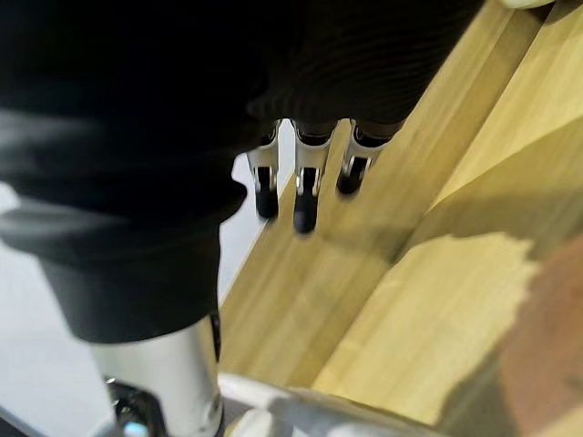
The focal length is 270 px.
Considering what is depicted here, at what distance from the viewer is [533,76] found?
116 mm

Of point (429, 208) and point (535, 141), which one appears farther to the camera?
point (429, 208)

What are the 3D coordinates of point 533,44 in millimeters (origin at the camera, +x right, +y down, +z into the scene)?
(120, -90, 126)

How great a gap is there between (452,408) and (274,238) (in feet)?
0.301

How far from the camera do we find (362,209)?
0.442 ft

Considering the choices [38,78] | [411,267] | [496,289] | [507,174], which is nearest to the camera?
[38,78]

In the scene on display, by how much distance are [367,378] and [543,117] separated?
0.118m

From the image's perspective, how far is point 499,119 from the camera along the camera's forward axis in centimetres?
12.3

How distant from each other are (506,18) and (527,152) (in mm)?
81

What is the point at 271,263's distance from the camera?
0.451ft

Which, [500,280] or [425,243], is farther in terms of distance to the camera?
[425,243]

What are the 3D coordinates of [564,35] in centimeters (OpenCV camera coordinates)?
(11.9, -8.3, 10.9)

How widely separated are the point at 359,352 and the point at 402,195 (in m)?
0.077

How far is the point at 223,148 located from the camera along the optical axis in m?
0.048

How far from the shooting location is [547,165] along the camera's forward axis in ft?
0.281

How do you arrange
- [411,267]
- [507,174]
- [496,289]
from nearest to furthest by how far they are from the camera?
[496,289] → [507,174] → [411,267]

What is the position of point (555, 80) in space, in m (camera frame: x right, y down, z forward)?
(0.105, -0.058, 0.102)

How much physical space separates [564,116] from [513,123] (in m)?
0.024

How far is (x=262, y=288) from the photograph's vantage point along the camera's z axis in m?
0.139

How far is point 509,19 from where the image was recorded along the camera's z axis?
0.126 meters

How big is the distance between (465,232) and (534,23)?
0.379 feet

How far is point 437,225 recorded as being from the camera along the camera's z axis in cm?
12.2

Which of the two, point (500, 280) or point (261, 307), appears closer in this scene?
point (500, 280)
